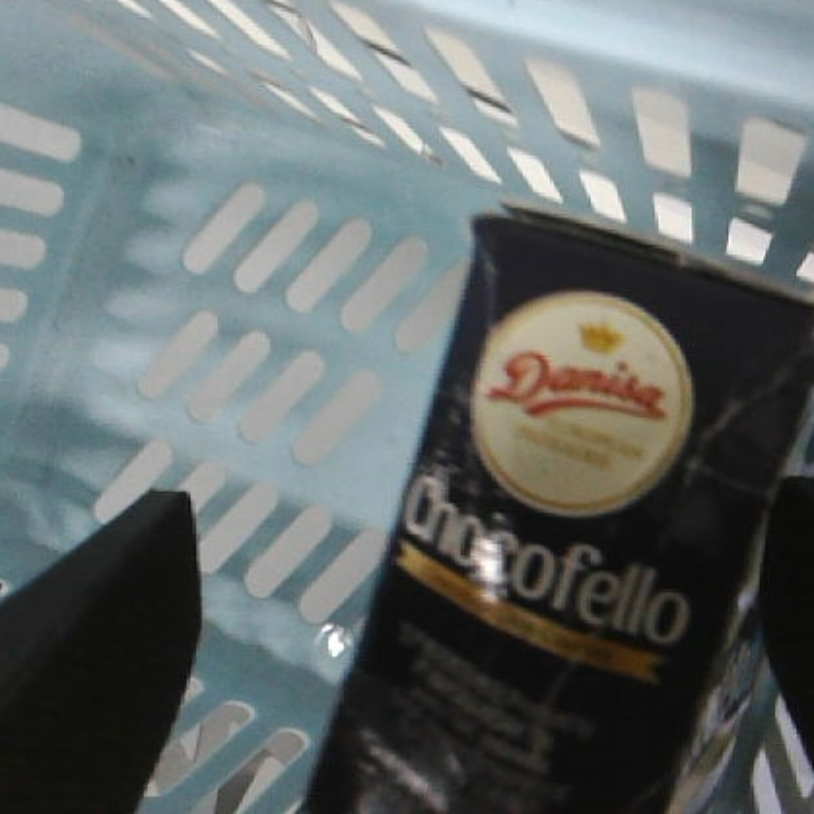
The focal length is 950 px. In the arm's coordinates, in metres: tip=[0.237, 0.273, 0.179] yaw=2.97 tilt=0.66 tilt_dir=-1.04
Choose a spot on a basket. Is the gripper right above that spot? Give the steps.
Basket: pixel (185, 135)
Going straight down, the gripper lands at: (475, 555)
Offset right in the image ≈ -0.162 m
Offset up in the image ≈ 0.109 m
Image right, in the arm's axes = (cos(yaw), sin(yaw)) = (cos(2.97), sin(2.97)) = (-0.985, 0.171)
Image up, in the arm's axes = (-sin(yaw), cos(yaw)) = (-0.171, -0.985)
Move = offset right × image right + offset up × image up = -0.162 × (-0.985, 0.171) + 0.109 × (-0.171, -0.985) = (0.141, -0.135) m
Goal = tip + move = (0.237, 0.273) + (0.141, -0.135) = (0.378, 0.138) m
Length of the move = √(0.141² + (-0.135)²) = 0.195 m
Lined up (within 0.02 m)? 0.195 ≥ 0.02, so no
